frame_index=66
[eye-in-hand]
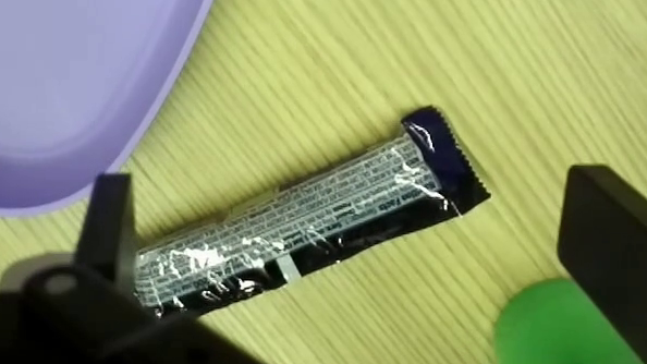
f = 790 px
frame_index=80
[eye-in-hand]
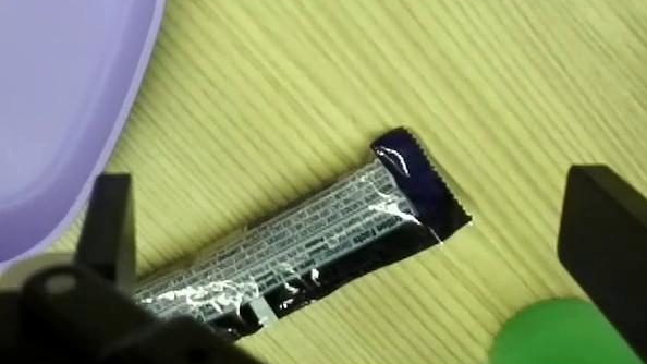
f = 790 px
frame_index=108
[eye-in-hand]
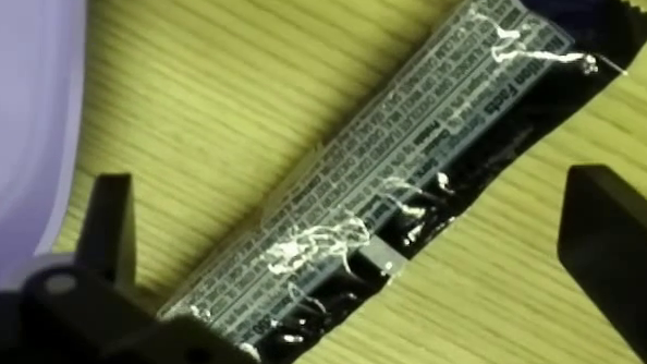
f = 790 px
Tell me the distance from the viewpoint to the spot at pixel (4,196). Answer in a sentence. It's 220mm away.
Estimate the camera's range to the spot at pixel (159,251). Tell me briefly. About 230mm from the camera.
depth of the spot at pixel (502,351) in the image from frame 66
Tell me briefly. 353mm, roughly.
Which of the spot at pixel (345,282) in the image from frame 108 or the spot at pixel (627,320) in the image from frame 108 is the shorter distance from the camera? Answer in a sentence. I'd say the spot at pixel (627,320) in the image from frame 108.
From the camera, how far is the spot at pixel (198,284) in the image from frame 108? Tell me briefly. Depth: 218mm.
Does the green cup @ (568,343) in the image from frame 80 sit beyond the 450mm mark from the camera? nope
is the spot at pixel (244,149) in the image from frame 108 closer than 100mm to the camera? nope
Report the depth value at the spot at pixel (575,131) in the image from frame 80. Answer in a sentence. I'd estimate 318mm.
